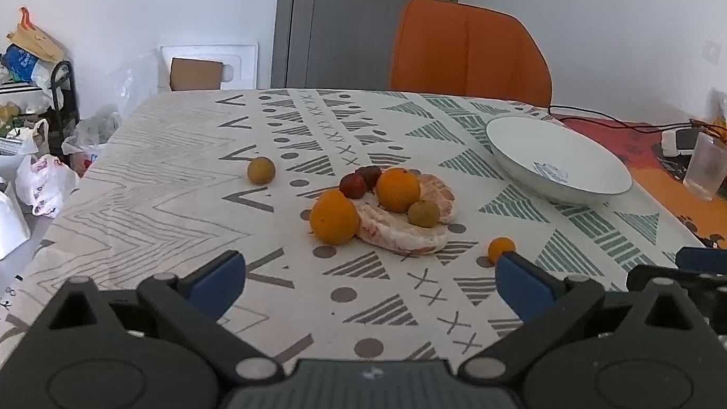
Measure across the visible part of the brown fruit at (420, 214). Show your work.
Real size ~ 2.7 cm
Endpoints: (407, 214), (439, 214)
Size in pixels = 439 - 407 = 32 px
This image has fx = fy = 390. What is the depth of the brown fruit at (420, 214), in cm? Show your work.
Depth = focal length * real size / size in pixels = 390 * 2.7 / 32 = 32.9 cm
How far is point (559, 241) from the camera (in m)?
0.347
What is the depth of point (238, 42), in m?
1.630
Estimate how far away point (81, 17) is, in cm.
130.3
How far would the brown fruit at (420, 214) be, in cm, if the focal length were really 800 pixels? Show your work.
Depth = focal length * real size / size in pixels = 800 * 2.7 / 32 = 67.5 cm
